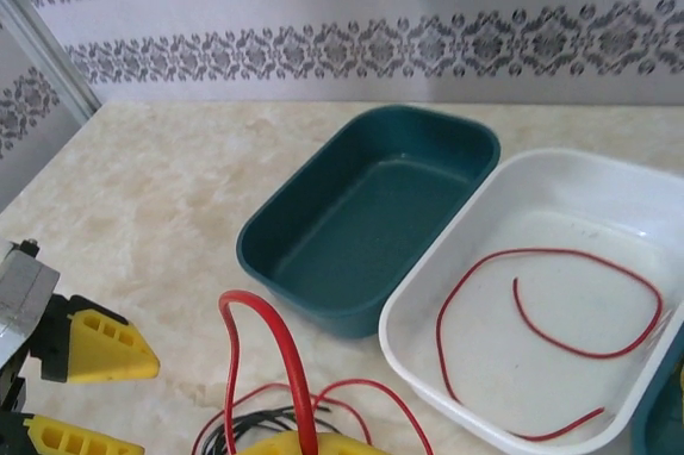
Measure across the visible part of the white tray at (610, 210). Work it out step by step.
Physical span ~ 16.4 cm
Edges: (447, 226), (661, 357)
Apparent span = sqrt((661 - 447)**2 + (357 - 226)**2) = 251 px
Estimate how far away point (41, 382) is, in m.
0.489
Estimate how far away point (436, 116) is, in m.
0.458
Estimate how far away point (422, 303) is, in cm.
38.2
